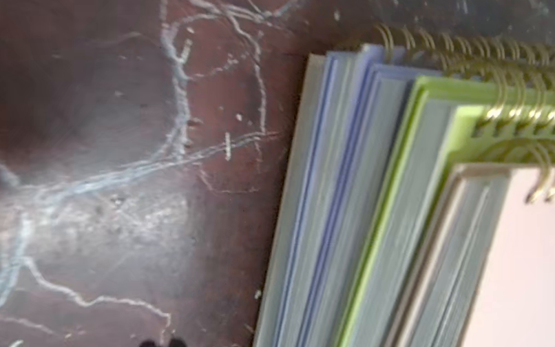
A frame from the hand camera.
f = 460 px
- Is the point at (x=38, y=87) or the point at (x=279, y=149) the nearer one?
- the point at (x=38, y=87)
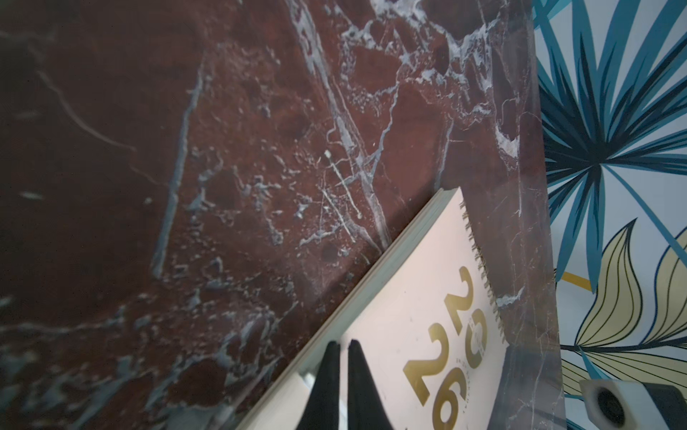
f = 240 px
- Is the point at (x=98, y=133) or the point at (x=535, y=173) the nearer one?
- the point at (x=98, y=133)
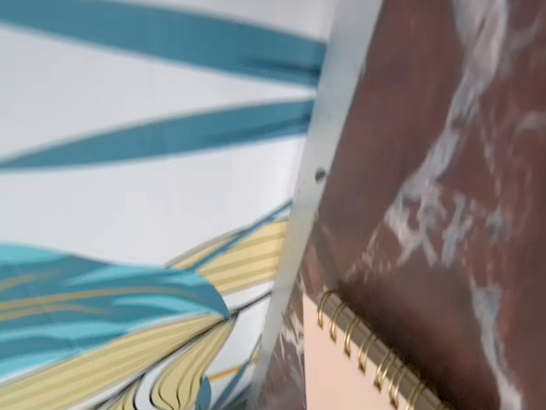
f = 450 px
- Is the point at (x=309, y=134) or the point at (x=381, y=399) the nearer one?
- the point at (x=381, y=399)
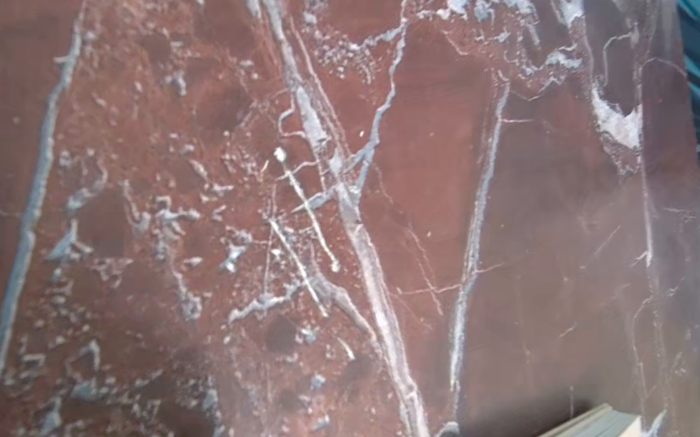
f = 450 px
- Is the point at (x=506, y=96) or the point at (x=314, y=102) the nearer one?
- the point at (x=314, y=102)
